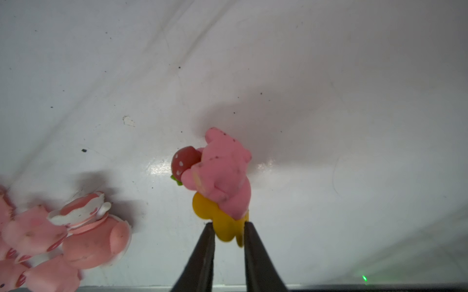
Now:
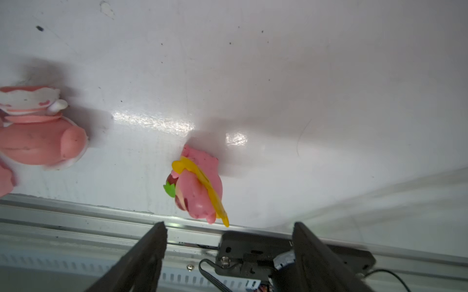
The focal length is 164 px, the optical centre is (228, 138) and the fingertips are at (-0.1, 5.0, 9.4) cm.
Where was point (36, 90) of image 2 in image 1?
[87, 204]
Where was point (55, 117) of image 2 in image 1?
[103, 219]
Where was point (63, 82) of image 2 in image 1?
[105, 185]
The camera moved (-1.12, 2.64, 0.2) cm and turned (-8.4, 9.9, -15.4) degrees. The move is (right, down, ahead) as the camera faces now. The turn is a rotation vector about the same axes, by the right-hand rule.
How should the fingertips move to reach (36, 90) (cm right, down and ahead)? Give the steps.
Match in image 1: (87, 204)
Lens distortion: small, but non-square pixels can throw off triangulation
Estimated depth ≈ 10.7 cm
Right of the camera ≈ -12.5 cm
Down from the camera ≈ -2.9 cm
From the fingertips = (right, down, depth) - fingertips = (-12.5, -2.9, 10.7) - (-0.1, 5.0, 9.4) = (-12.4, -7.9, 1.3) cm
Would the fingertips close on that exact spot? no
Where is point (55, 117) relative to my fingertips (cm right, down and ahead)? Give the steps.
Match in image 1: (103, 219)
Lens distortion: small, but non-square pixels can throw off triangulation
Estimated depth ≈ 12.1 cm
Right of the camera ≈ -12.8 cm
Down from the camera ≈ -1.4 cm
From the fingertips = (right, down, depth) - fingertips = (-12.8, -1.4, 12.1) - (-0.1, 5.0, 9.4) = (-12.7, -6.4, 2.7) cm
Would the fingertips close on that exact spot? no
